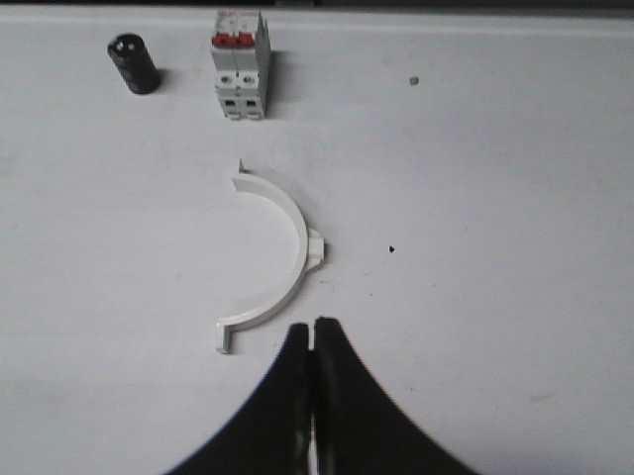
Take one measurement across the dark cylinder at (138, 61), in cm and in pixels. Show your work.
Actual span ≈ 2.8 cm
Opposite edges: (119, 71), (149, 56)
Span in pixels = √((149 - 119)² + (71 - 56)²) = 34 px
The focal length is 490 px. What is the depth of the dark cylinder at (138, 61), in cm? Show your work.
Depth = focal length · actual span / span in pixels = 490 · 2.8 / 34 = 40.4 cm
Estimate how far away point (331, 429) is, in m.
0.076
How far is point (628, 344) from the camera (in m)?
0.338
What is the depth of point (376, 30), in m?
0.467
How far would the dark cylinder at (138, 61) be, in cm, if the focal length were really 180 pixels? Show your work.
Depth = focal length · actual span / span in pixels = 180 · 2.8 / 34 = 14.8 cm
